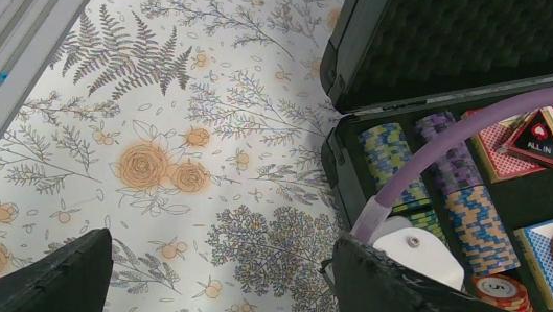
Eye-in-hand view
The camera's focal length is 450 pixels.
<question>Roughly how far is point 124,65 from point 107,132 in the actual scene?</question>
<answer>It comes to 7.0 centimetres.</answer>
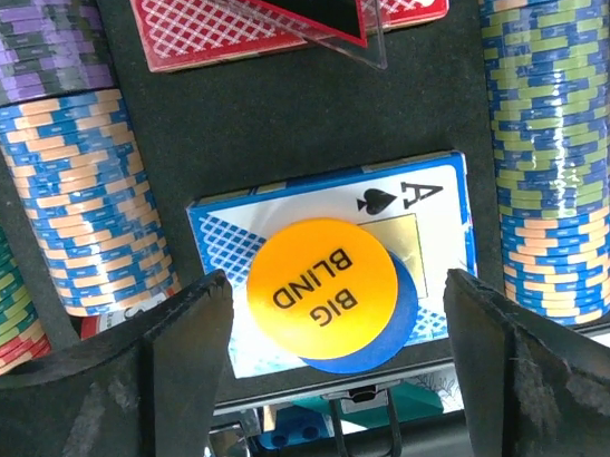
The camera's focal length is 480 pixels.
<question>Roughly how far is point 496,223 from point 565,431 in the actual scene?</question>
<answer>It comes to 10.9 centimetres.</answer>
